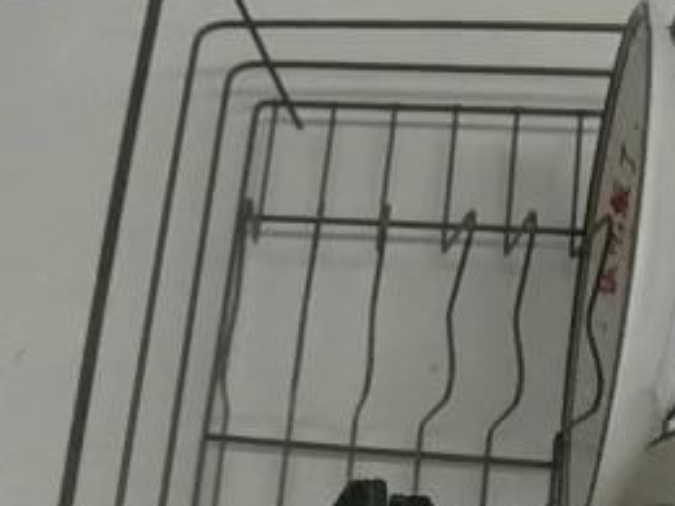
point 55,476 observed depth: 50 cm.
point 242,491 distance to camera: 48 cm.
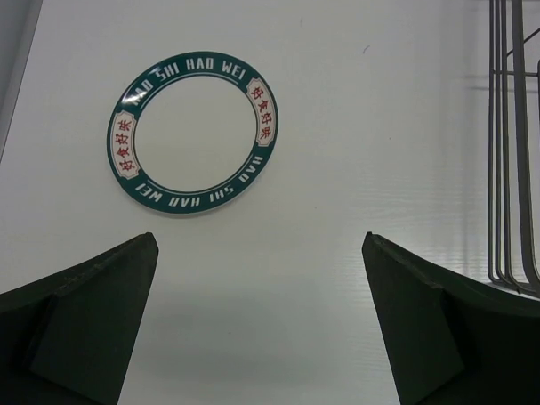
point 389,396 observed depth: 28 cm.
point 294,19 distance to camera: 39 cm.
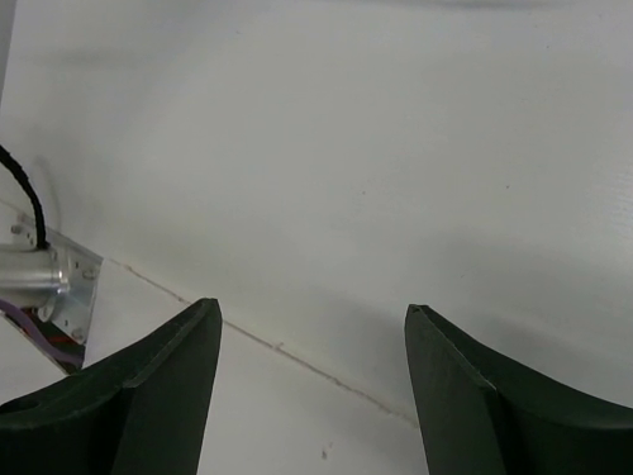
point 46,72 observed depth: 57 cm.
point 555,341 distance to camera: 22 cm.
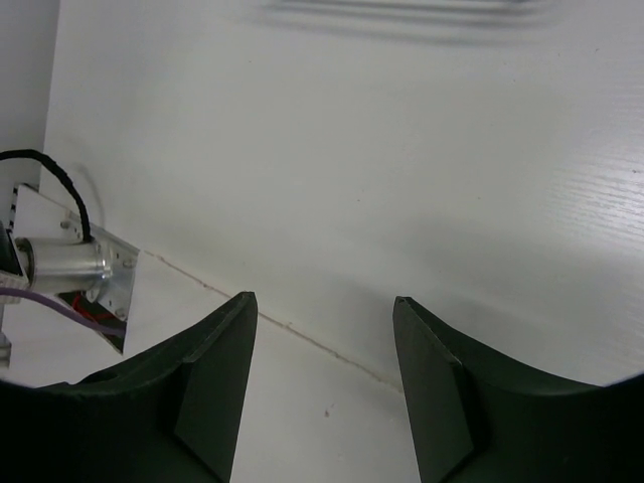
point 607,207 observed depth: 20 cm.
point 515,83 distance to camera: 22 cm.
